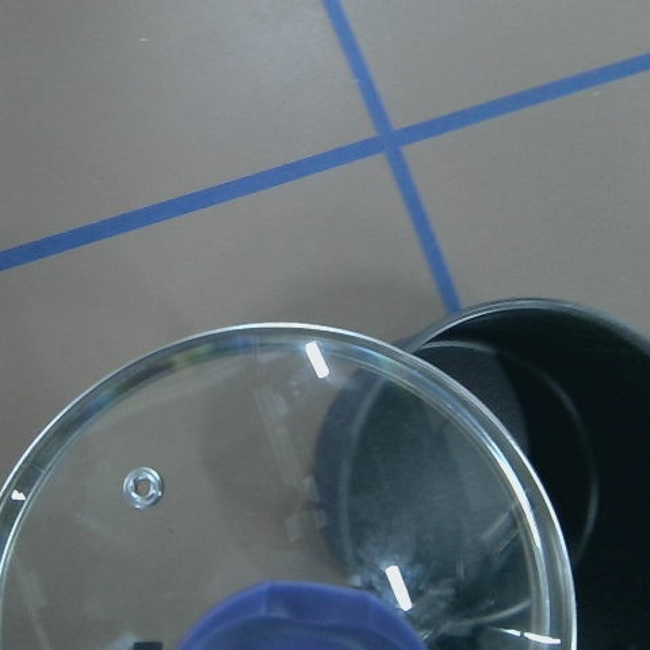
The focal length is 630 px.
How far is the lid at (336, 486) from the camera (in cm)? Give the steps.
Actual size ≈ 17.3 cm
Edge pixels: (4, 488), (539, 486)
Size in the image = √((539 − 4)² + (488 − 486)²) = 535 px
Depth = focal length × actual size / size in the image = 630 × 17.3 / 535 = 20.4 cm
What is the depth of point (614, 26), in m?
0.380
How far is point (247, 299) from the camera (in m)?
0.342
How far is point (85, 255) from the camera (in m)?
0.336
